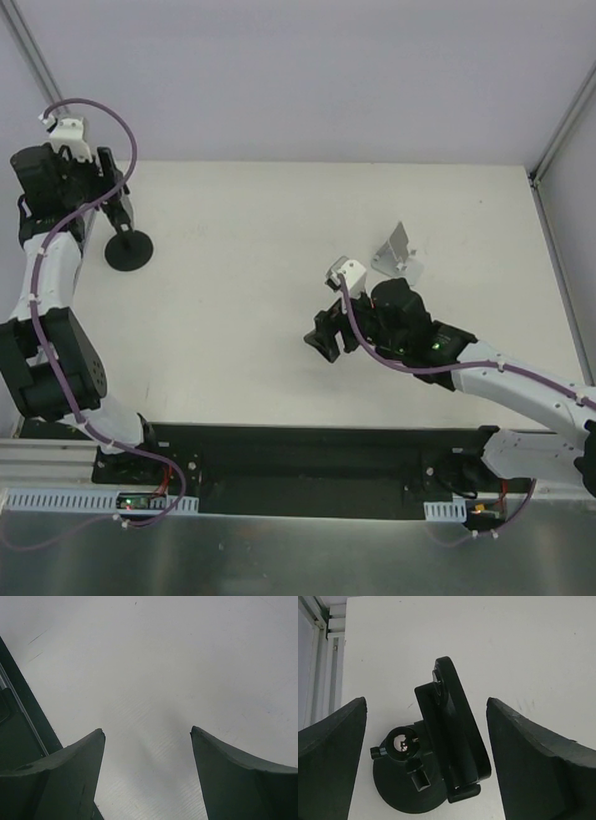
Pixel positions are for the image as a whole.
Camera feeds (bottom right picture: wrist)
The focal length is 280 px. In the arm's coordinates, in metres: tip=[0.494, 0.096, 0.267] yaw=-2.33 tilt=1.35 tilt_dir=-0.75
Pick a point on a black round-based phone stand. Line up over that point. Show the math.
Black round-based phone stand: pixel (403, 785)
Where the gripper would land: (429, 735)
Error right in the picture ≈ -0.036 m
Error up in the picture ≈ -0.023 m
Picture right, in the arm's axes = (cos(yaw), sin(yaw)) = (cos(-2.33), sin(-2.33)) = (-0.688, -0.725)
Picture up, in the arm's axes = (-sin(yaw), cos(yaw)) = (0.725, -0.688)
Move = error right × picture right + error up × picture up = -0.036 × (-0.688, -0.725) + (-0.023) × (0.725, -0.688) = (0.008, 0.042) m
New position = tip + move = (0.494, 0.096) + (0.008, 0.042) = (0.502, 0.138) m
Distance to move = √(0.008² + 0.042²) = 0.043 m
Lined up before moving (within 0.02 m)? 0.043 ≥ 0.02, so no
